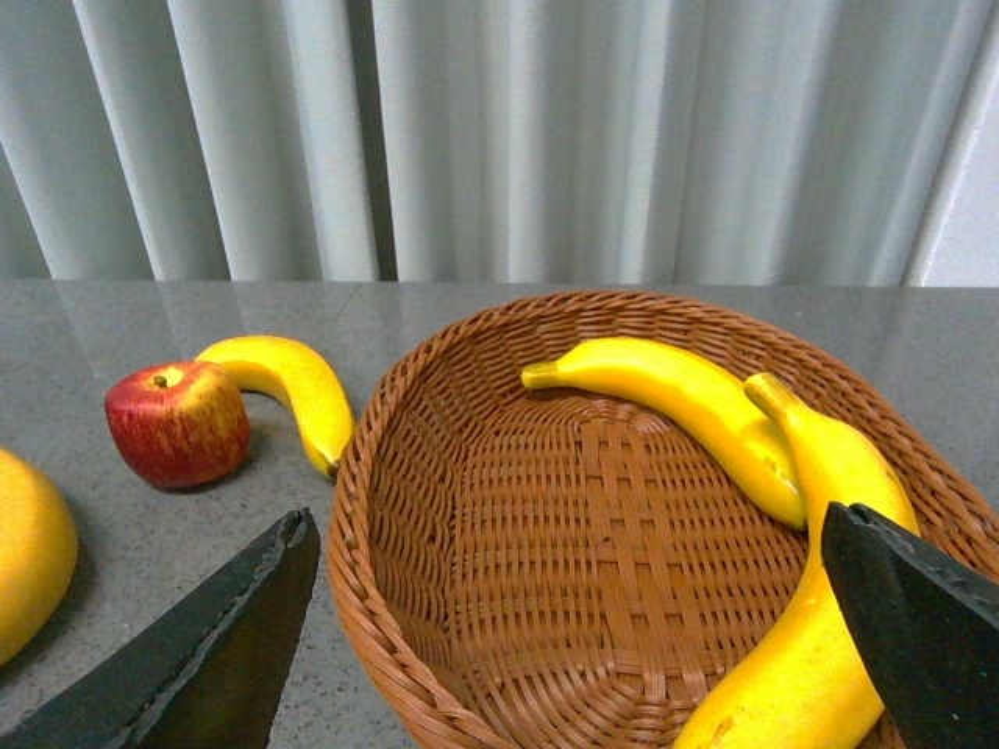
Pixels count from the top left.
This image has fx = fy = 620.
Imagine a barrier running down the right edge of the frame. Which would be nearer to it sideways, the apple or the long yellow banana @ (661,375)? Format: JSON
=> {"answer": "the long yellow banana"}
After a 180-degree roll of the camera about its lens axis, is the long yellow banana pictured to the left or right of the apple? Format: JSON
=> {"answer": "left"}
